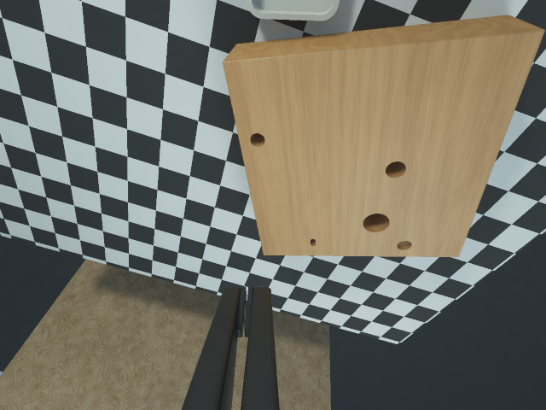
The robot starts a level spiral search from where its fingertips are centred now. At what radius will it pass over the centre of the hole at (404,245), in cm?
14 cm

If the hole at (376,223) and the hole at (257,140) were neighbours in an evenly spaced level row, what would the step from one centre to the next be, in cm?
11 cm

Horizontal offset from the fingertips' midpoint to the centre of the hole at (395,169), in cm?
8 cm

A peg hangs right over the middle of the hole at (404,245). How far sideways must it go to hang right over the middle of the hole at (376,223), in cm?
3 cm

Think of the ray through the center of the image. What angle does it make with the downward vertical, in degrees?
41°

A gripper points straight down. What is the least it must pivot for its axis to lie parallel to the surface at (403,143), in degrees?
90°

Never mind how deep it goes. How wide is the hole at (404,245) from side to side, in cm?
1 cm

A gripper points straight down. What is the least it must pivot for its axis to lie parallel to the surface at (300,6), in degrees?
90°

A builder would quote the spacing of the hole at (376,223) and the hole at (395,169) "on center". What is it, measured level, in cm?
5 cm

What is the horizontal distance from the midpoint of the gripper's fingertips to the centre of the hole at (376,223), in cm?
10 cm

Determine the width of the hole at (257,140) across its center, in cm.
1 cm

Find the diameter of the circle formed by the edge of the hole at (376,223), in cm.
2 cm

